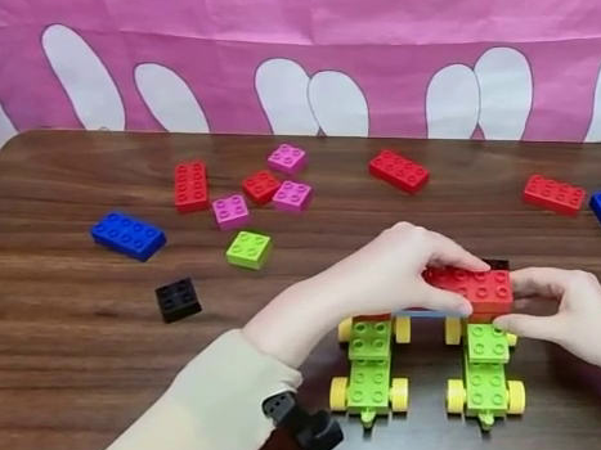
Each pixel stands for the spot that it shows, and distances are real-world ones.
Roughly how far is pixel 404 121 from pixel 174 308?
1.114ft

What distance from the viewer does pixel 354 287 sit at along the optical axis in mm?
412

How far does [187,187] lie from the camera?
0.678 m

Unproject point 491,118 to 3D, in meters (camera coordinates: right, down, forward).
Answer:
(0.227, -0.140, 0.680)

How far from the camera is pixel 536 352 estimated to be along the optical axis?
514 mm

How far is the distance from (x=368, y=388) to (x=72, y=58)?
497 millimetres

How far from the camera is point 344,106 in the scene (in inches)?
27.12

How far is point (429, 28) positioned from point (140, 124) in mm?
380

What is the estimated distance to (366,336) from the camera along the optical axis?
0.488 meters

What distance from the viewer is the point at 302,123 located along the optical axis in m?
0.725

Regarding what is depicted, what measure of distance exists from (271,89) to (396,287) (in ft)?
1.179

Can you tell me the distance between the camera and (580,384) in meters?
0.497

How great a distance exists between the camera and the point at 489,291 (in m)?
0.458

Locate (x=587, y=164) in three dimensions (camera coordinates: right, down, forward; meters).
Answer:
(0.354, -0.080, 0.686)

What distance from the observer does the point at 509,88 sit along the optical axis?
2.097ft

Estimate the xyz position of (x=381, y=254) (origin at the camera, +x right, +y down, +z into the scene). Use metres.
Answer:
(0.057, 0.023, 0.425)
